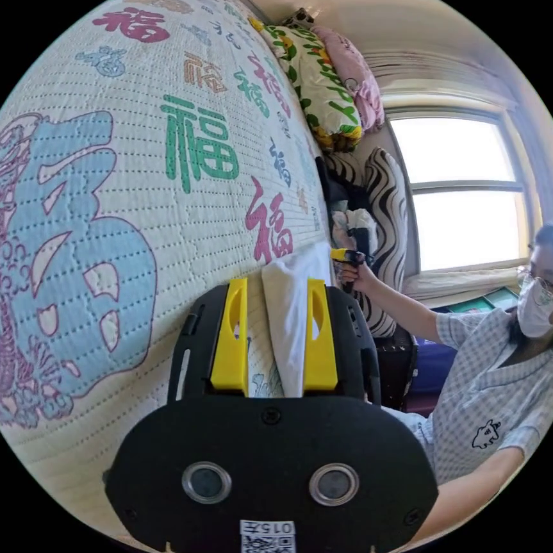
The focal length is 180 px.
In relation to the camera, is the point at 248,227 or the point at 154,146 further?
the point at 248,227

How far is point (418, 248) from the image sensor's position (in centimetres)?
115.1

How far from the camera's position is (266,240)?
0.232m

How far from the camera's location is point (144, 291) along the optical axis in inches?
3.85

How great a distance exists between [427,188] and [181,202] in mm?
1846

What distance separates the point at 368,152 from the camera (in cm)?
102.0

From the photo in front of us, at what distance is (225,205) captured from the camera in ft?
0.559

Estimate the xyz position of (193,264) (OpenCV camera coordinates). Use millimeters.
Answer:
(-66, -9, 134)

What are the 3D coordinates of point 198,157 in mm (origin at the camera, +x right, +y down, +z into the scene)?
(-74, -112, 139)

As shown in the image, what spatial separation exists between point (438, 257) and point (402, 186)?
83.0 cm

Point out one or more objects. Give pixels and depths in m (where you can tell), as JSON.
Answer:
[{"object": "striped cushion", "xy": [391, 218], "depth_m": 0.771}, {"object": "quilted bedspread", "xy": [127, 185], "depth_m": 0.086}, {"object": "white t-shirt", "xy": [289, 326], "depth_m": 0.206}, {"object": "window", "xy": [462, 192]}]

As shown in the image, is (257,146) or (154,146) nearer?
(154,146)

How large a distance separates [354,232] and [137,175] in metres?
0.730

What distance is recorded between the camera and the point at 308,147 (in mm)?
584

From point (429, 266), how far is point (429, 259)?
56mm

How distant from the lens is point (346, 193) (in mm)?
761

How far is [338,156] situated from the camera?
0.937 meters

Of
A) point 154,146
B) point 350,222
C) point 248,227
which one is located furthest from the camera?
point 350,222
